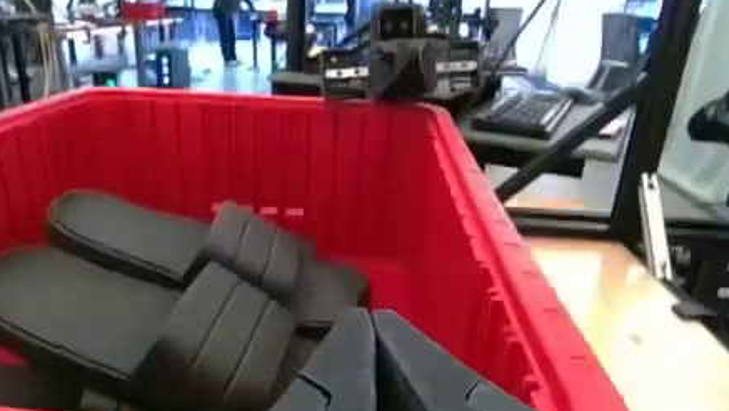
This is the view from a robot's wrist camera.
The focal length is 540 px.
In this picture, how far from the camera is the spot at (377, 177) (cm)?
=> The spot at (377, 177) is at a depth of 65.9 cm.
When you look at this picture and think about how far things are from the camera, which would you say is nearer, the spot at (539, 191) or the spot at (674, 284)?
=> Of the spot at (539, 191) and the spot at (674, 284), the one in front from the camera's view is the spot at (674, 284).
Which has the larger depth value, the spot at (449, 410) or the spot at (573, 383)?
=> Depth comparison of the spot at (449, 410) and the spot at (573, 383): the farther is the spot at (573, 383).
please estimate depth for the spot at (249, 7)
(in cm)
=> The distance between the lens and the spot at (249, 7) is 589.3 cm.
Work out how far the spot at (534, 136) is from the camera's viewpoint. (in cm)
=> The spot at (534, 136) lies at roughly 114.3 cm from the camera.
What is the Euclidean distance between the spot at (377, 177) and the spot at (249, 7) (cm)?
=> The direct distance between the spot at (377, 177) and the spot at (249, 7) works out to 578.6 cm.
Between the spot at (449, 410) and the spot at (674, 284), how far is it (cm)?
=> The distance separating the spot at (674, 284) and the spot at (449, 410) is roughly 74.3 cm.
